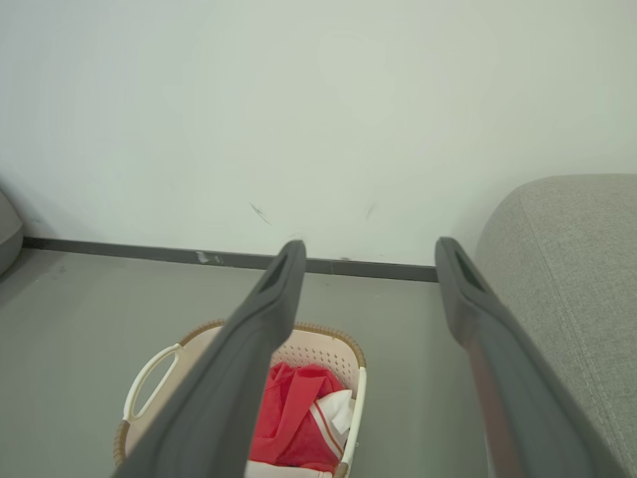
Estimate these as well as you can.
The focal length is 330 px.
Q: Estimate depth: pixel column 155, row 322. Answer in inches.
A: 30.8 in or so.
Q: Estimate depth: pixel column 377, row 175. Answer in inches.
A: 24.4 in or so.
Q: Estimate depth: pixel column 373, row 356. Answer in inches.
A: 24.5 in or so.
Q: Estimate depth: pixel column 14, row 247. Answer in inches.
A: 37.6 in or so.
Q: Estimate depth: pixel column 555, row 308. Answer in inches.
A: 10.3 in or so.
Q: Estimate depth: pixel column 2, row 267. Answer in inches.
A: 36.3 in or so.
